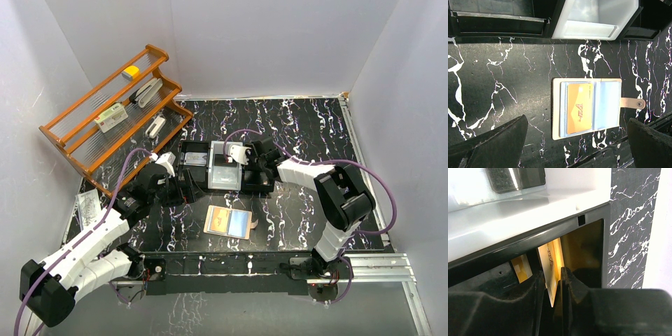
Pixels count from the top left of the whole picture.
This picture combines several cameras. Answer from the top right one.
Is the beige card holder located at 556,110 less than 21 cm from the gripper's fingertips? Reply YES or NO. YES.
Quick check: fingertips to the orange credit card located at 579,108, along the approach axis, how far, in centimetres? About 9.6 cm.
